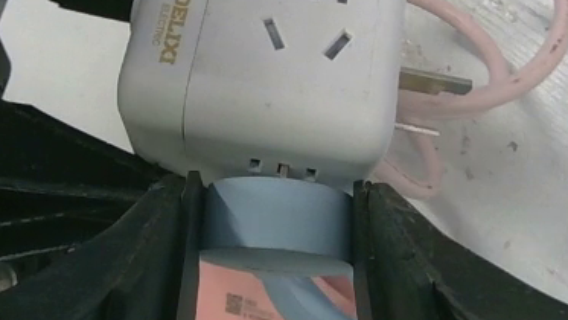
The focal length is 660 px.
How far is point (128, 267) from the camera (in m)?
0.091
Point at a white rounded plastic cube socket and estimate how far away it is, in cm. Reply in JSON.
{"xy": [256, 95], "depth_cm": 13.3}
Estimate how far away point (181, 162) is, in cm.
14.8
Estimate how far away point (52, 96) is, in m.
0.434
